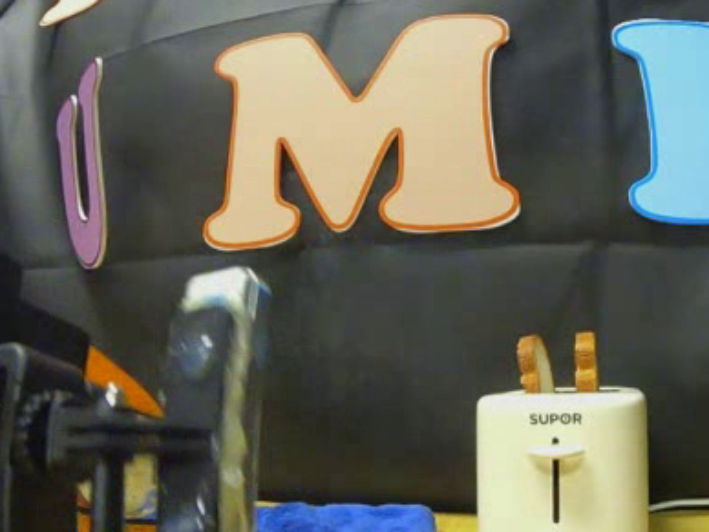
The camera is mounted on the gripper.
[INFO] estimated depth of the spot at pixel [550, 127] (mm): 628
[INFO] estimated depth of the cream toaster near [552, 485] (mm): 350
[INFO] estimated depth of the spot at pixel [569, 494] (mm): 343
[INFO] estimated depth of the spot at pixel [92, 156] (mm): 709
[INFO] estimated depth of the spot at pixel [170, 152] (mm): 778
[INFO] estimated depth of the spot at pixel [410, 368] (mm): 644
